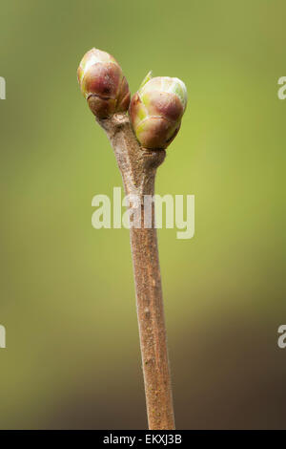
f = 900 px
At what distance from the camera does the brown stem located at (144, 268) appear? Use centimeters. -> around 13.2cm
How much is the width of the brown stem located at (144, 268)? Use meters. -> around 0.003m
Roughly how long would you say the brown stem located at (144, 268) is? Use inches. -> around 1.8in
